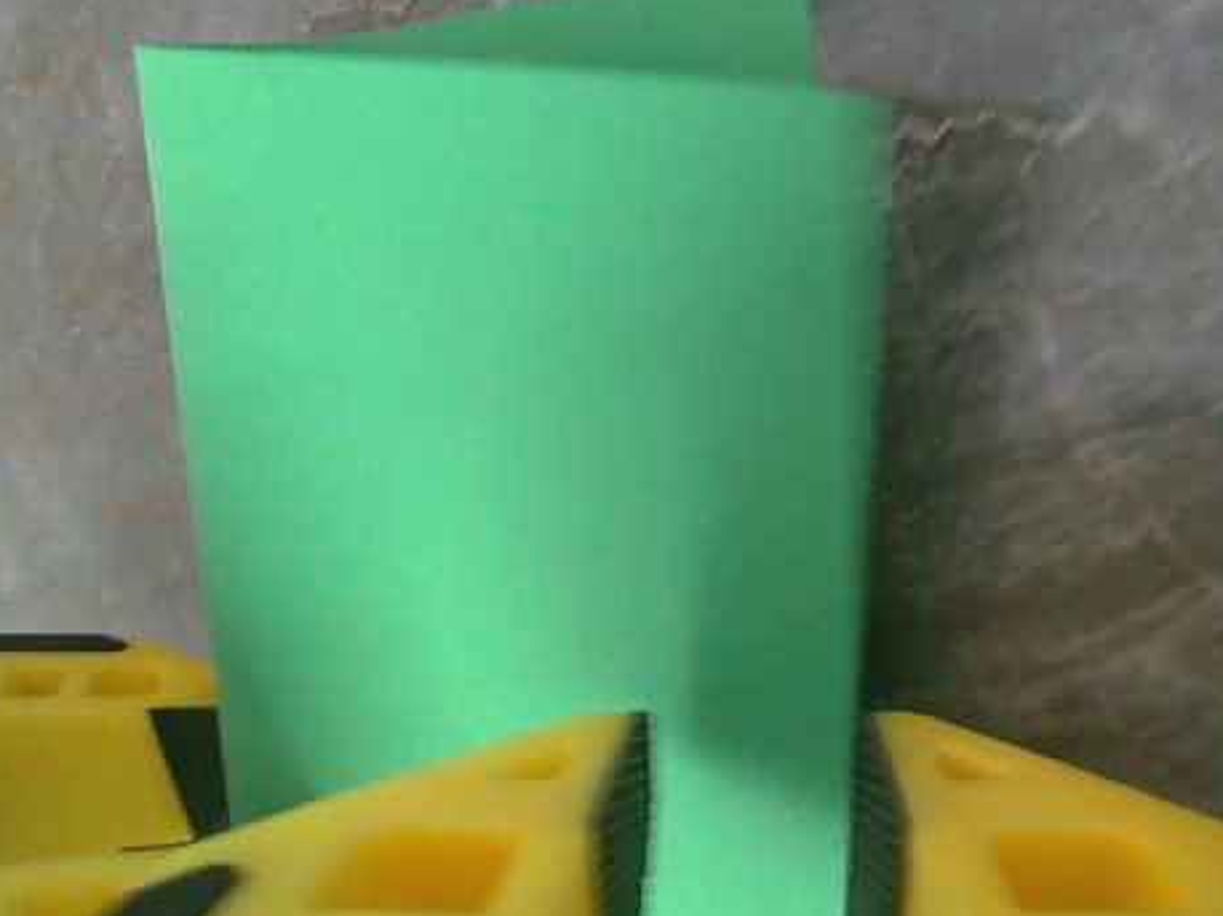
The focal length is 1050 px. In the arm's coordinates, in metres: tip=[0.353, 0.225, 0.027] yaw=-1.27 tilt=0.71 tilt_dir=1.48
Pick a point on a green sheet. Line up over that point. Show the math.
Green sheet: pixel (524, 332)
Going straight down, the gripper lands at: (780, 741)
Gap right in the image: about -0.026 m
Gap up in the image: about 0.036 m
Image right, in the arm's axes = (cos(yaw), sin(yaw)) = (cos(-1.27), sin(-1.27)) = (0.296, -0.955)
Image up, in the arm's axes = (-sin(yaw), cos(yaw)) = (0.955, 0.296)
Move = gap right * image right + gap up * image up = -0.026 * (0.296, -0.955) + 0.036 * (0.955, 0.296) = (0.027, 0.035) m
Target = tip + move = (0.353, 0.225) + (0.027, 0.035) = (0.380, 0.260) m
Distance to move = sqrt(0.027^2 + 0.035^2) = 0.044 m
Lined up to begin with (within 0.02 m)? 0.044 >= 0.02, so no
